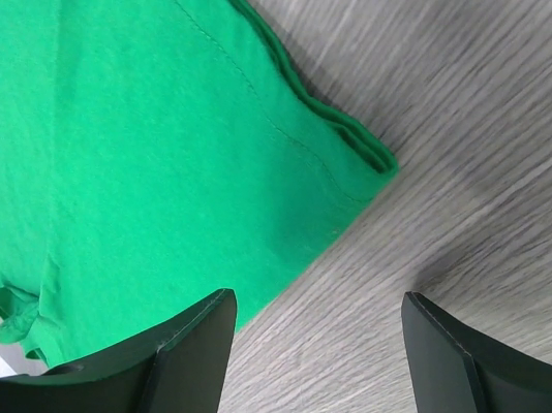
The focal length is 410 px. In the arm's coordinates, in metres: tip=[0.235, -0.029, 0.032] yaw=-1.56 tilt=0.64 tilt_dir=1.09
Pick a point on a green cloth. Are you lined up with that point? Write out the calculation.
Green cloth: at (170, 167)
Where the gripper would land, going straight down: (346, 267)
Offset right in the picture ~ -0.095 m
Offset up in the picture ~ 0.022 m
Picture right, in the arm's axes = (cos(yaw), sin(yaw)) = (cos(-1.56), sin(-1.56)) = (0.011, -1.000)
Picture up, in the arm's axes = (-sin(yaw), cos(yaw)) = (1.000, 0.011)
Move = offset right * picture right + offset up * picture up = -0.095 * (0.011, -1.000) + 0.022 * (1.000, 0.011) = (0.021, 0.095) m
New position = tip + move = (0.235, -0.029) + (0.021, 0.095) = (0.256, 0.066) m
Distance to move = sqrt(0.021**2 + 0.095**2) = 0.097 m
Lined up (within 0.02 m)? 0.097 >= 0.02, so no
